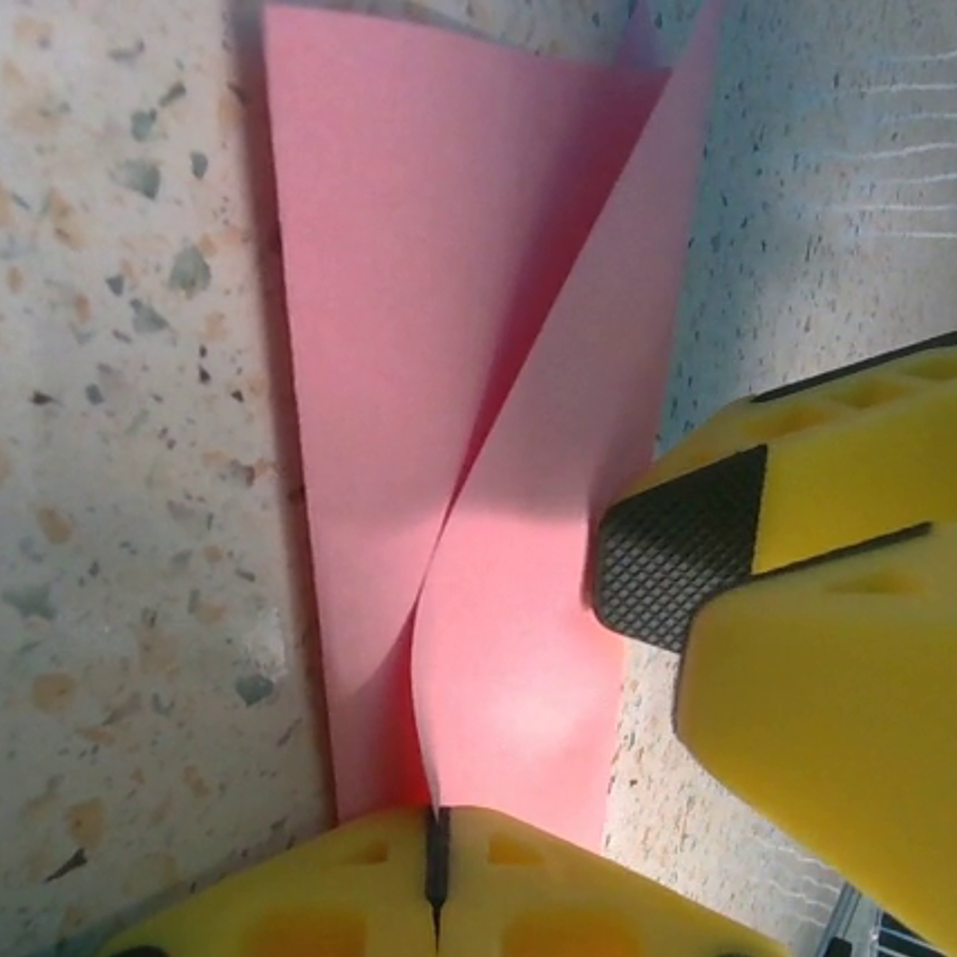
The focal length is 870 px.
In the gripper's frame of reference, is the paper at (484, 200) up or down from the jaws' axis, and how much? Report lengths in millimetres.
63 mm up

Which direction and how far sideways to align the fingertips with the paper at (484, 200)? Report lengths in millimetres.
4 mm right

